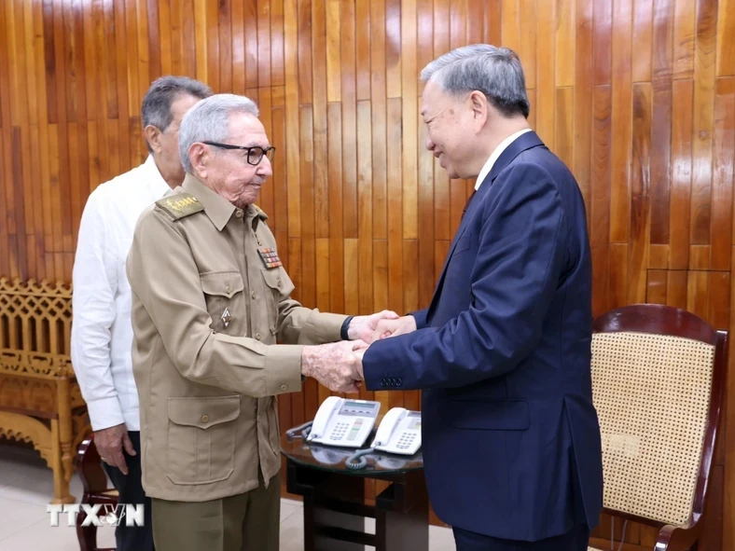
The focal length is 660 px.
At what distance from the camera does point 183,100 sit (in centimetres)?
243

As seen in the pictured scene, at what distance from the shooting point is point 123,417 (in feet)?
7.47

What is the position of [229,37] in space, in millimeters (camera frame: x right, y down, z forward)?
(-786, -1358, 3795)

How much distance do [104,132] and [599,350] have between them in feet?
10.8

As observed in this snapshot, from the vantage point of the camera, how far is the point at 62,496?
12.4ft

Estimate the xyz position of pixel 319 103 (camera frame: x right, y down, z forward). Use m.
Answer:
(-0.26, -0.93, 3.59)

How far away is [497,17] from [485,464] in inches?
91.7

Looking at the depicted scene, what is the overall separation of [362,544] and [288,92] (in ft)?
7.72

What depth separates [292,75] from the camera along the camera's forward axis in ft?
12.0

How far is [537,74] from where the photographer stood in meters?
3.08

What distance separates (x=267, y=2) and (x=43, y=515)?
3.09m

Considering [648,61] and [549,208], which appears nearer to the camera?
[549,208]

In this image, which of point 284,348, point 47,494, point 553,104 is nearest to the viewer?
point 284,348

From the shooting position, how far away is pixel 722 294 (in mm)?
2799

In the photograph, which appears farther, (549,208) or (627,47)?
(627,47)

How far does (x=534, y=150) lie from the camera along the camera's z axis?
157cm

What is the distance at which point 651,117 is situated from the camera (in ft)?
9.42

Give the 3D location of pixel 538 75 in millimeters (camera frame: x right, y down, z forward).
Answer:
(793, -925, 3078)

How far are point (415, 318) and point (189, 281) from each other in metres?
0.80

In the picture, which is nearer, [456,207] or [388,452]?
[388,452]

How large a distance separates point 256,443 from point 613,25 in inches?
92.1

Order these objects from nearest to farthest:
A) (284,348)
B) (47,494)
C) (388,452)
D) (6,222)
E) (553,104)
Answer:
(284,348) < (388,452) < (553,104) < (47,494) < (6,222)

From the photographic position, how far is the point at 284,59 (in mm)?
3656
